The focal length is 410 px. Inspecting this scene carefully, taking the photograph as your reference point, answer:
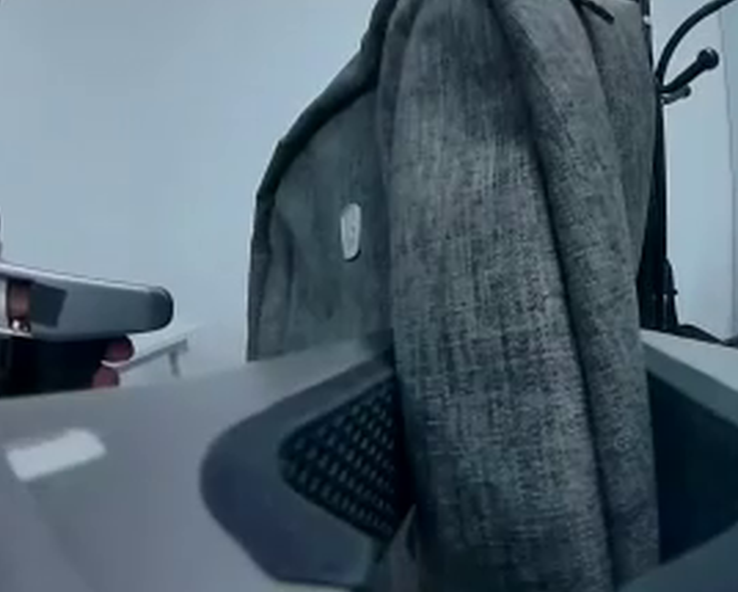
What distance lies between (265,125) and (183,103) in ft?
1.283

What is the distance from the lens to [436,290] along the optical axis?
0.084m

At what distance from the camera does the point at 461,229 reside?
7.8 centimetres

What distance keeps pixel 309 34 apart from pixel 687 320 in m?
2.138

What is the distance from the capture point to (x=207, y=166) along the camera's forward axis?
1.787 metres

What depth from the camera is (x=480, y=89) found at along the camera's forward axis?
0.073 m

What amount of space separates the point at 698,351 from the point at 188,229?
6.601ft

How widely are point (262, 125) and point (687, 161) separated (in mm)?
1880

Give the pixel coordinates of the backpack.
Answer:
(472,180)

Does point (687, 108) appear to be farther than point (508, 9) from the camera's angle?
Yes

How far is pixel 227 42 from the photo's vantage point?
5.334 ft

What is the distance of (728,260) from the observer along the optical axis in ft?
4.877

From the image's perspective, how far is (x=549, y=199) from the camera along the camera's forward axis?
7.2cm

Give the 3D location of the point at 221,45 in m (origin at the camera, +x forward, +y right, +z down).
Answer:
(1.633, -0.701, -0.988)

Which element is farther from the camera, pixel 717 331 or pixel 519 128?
pixel 717 331

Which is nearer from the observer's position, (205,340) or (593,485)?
(593,485)

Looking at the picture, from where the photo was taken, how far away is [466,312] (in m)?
0.080

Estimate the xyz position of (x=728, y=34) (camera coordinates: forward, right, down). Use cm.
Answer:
(108.7, 152.4, -104.9)
